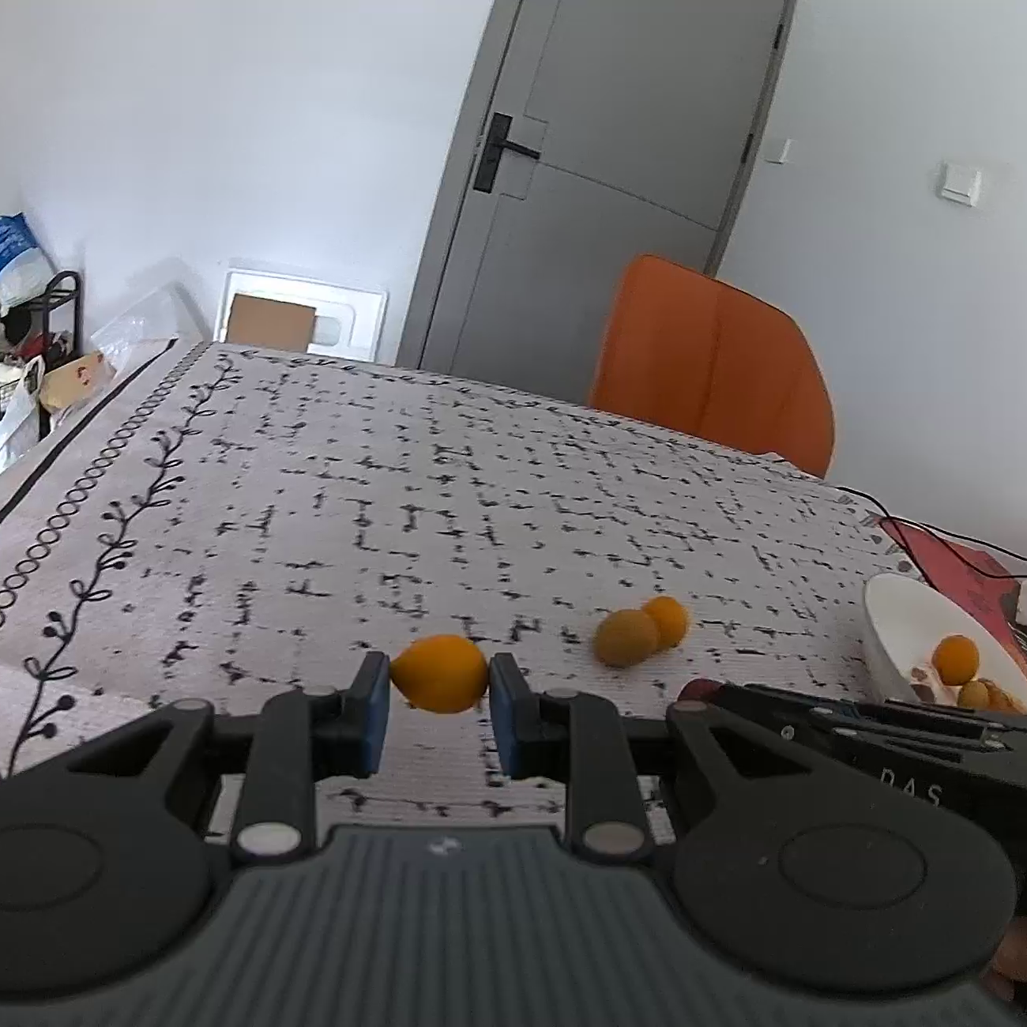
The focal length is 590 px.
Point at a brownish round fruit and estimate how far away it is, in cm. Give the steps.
Position in the image: (626, 640)
Edge pixels: (626, 610), (626, 667)
Apparent size = 667 - 610 = 57 px
True size ≈ 2.4 cm
Distance = focal length · true size / apparent size = 590 · 2.4 / 57 = 24.8 cm
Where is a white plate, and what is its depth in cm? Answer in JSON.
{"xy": [906, 615], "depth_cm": 31.1}
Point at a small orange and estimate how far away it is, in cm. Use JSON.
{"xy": [441, 671], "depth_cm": 14.0}
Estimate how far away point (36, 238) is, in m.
1.308
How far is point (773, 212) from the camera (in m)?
1.299
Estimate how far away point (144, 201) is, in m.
1.320
